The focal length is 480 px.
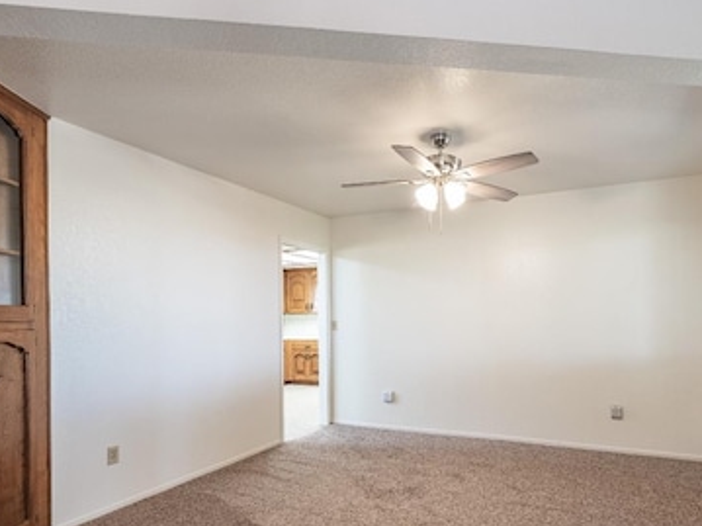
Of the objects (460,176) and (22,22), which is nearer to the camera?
(22,22)

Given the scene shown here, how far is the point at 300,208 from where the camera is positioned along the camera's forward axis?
4977mm

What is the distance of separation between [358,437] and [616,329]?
2.57 m

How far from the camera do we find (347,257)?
5.29 meters

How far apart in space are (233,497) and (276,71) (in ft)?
8.28

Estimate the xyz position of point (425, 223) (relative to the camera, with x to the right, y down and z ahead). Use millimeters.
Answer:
(775, -367, 4849)

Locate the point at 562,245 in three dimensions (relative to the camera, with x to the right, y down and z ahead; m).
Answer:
(1.88, -0.15, 4.11)

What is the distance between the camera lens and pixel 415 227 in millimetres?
4904

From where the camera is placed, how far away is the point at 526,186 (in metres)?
4.03

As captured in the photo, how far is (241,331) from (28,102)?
6.88 ft

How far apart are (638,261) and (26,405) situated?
4268mm

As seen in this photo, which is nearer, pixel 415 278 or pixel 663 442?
pixel 663 442

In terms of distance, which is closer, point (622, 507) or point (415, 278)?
point (622, 507)

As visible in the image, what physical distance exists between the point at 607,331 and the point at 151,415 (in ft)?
11.7

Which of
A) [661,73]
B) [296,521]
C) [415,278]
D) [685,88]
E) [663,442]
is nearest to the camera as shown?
[661,73]

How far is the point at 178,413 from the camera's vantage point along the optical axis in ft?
11.6

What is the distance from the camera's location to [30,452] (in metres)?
2.62

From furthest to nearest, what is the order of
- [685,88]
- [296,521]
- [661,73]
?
[296,521] → [685,88] → [661,73]

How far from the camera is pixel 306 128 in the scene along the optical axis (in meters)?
2.93

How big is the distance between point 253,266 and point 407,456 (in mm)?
2111

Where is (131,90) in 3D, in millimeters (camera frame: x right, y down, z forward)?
(-1021, -800, 2602)

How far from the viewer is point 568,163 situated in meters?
3.41

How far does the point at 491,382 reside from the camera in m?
4.34
